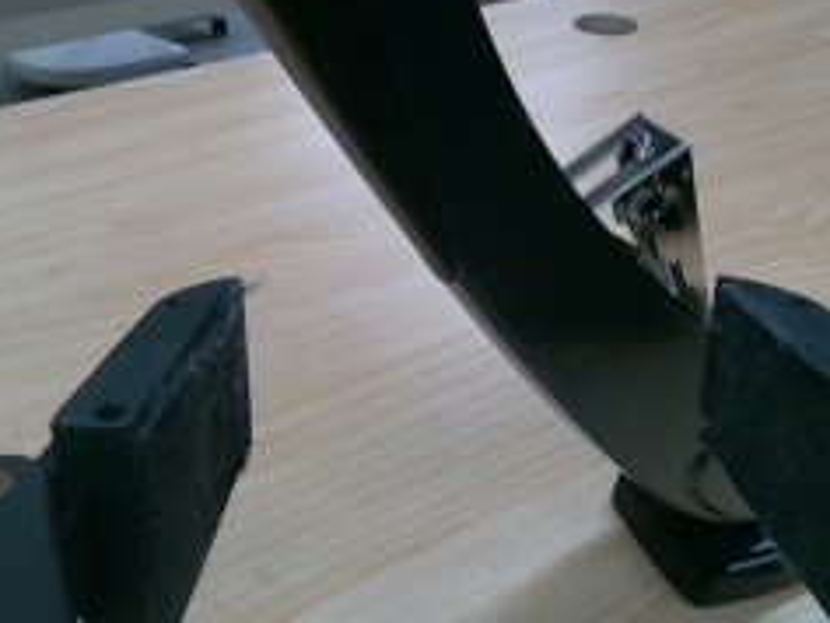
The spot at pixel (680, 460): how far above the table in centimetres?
7.9 cm
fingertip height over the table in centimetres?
13.2 cm
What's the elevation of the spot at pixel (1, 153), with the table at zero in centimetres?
0.0 cm
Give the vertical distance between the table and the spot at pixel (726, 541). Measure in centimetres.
1.7 cm
